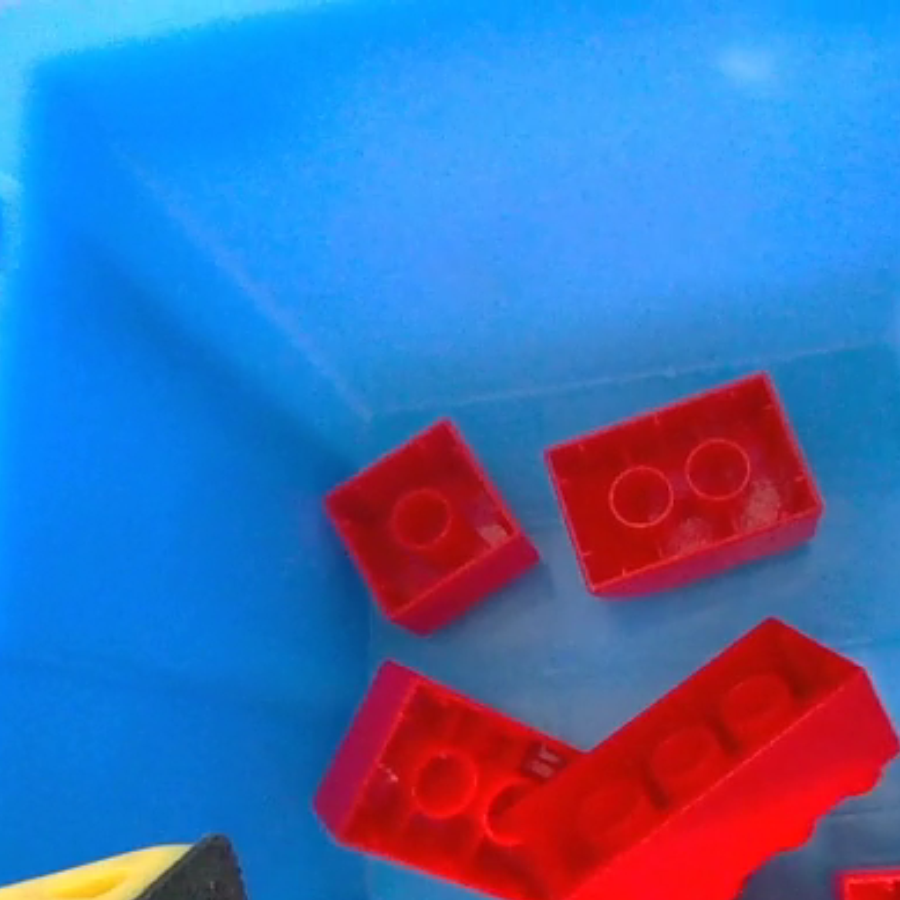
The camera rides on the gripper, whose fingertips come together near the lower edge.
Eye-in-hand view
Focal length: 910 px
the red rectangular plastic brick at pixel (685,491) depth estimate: 0.177m.
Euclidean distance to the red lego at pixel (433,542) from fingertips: 0.104m.
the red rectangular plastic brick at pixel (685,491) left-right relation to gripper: Right.
